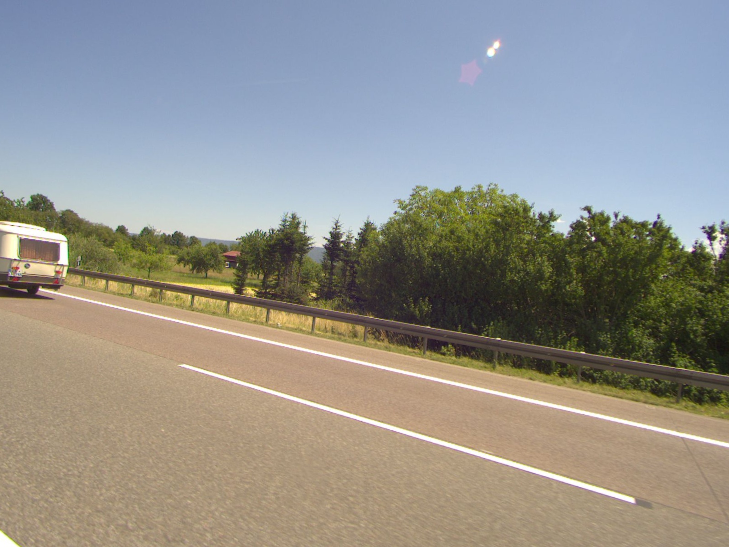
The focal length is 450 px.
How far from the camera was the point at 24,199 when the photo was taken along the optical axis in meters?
56.2

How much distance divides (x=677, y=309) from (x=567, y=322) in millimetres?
2940

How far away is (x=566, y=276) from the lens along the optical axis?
14.5 metres

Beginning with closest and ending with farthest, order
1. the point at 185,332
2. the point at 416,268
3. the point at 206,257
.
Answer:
the point at 185,332 → the point at 416,268 → the point at 206,257

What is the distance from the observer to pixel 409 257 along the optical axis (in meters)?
16.4

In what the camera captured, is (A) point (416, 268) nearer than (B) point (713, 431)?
No

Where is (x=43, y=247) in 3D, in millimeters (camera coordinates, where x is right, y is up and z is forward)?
(-9147, 725, 12367)

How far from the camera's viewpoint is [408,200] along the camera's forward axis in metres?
41.1

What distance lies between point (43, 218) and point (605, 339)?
63.6m

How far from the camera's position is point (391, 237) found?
17.8m

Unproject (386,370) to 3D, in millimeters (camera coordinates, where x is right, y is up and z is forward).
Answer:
(456, -1948, 9399)

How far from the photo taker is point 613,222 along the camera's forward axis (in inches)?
618

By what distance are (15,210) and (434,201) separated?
167 feet

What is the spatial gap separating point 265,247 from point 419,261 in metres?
18.2

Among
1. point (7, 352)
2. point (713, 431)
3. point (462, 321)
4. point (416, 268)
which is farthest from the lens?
point (416, 268)

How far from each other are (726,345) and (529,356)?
21.7ft

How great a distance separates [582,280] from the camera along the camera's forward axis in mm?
14582

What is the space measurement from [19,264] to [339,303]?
27281 mm

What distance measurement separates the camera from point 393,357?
11.6m

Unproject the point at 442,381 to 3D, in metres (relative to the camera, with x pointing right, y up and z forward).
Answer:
(1.60, -2.16, 9.36)

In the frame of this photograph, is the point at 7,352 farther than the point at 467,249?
No

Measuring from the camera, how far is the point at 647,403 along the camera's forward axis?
976cm

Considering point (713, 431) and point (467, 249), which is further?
point (467, 249)
